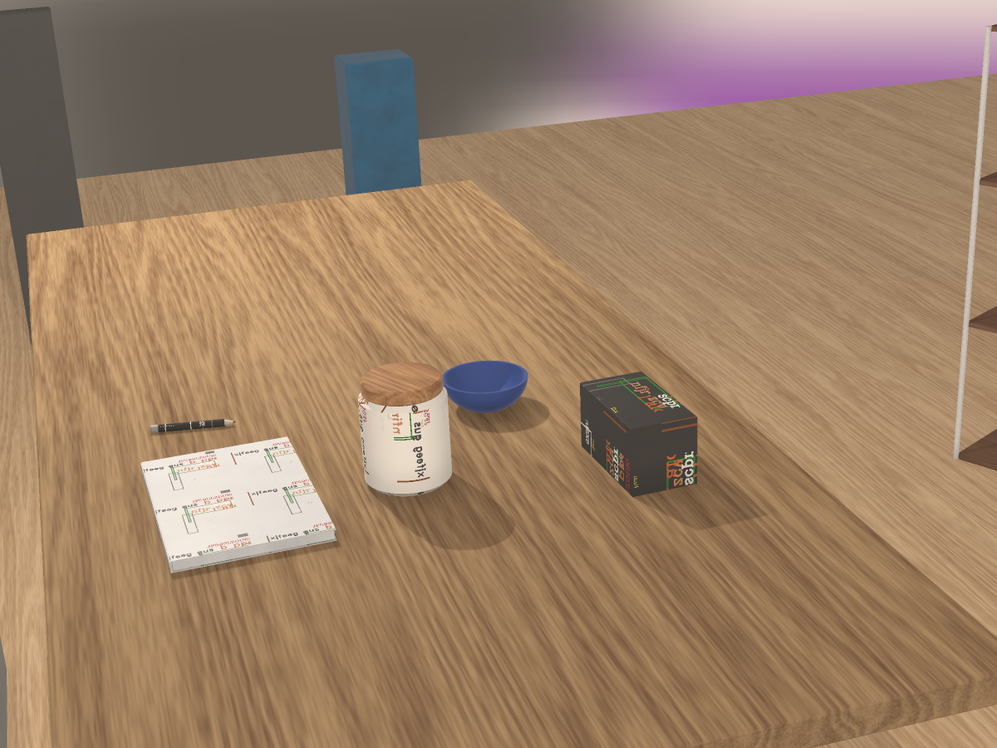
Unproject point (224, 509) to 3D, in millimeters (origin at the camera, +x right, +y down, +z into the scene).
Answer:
(-264, 130, 1469)

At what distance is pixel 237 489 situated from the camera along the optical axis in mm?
1507

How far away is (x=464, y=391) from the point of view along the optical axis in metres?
1.65

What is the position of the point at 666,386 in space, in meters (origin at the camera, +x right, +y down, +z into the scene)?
(0.191, 0.015, 1.730)

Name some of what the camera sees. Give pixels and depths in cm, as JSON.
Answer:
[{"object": "bowl", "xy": [485, 385], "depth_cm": 173.1}, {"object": "book", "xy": [234, 504], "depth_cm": 147.8}]

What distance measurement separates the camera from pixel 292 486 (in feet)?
4.95

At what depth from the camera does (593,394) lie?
1.53 m

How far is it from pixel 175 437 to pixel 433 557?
41.2 centimetres

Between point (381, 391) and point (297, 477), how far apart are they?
0.14 m

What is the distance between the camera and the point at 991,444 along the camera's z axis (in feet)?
10.92

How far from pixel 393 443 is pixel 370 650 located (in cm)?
27.8

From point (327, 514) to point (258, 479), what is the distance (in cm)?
11.3

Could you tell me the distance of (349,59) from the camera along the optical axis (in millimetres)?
3391

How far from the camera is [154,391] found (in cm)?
178.7

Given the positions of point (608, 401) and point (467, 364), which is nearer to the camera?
point (608, 401)

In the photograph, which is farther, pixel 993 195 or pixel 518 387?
pixel 993 195

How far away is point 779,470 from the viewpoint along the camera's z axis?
1.52 metres

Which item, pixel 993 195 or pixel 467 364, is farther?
pixel 993 195
